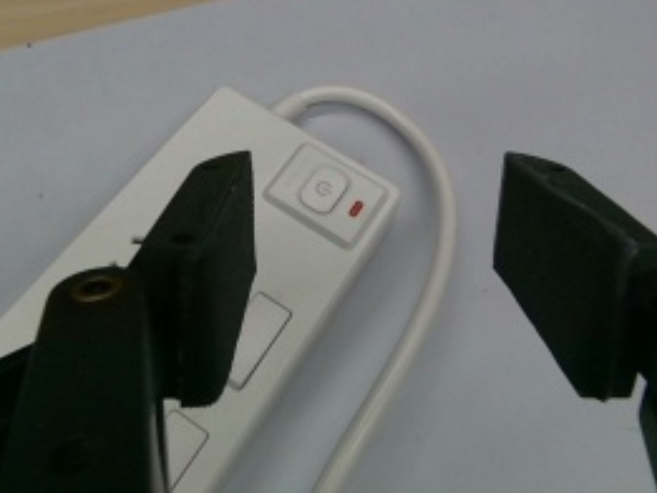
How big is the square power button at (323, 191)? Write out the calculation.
Physical size ≈ 3.7 cm
Endpoints: (285, 166), (369, 222)
Size in pixels = sqrt((369 - 285)^2 + (222 - 166)^2) = 101 px
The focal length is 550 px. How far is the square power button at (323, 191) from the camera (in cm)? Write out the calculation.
Distance = focal length * physical size / size in pixels = 550 * 3.7 / 101 = 20.1 cm
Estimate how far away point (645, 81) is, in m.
0.273
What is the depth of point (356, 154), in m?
0.239
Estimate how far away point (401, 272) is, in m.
0.216
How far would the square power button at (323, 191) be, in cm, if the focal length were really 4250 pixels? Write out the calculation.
Distance = focal length * physical size / size in pixels = 4250 * 3.7 / 101 = 155.7 cm
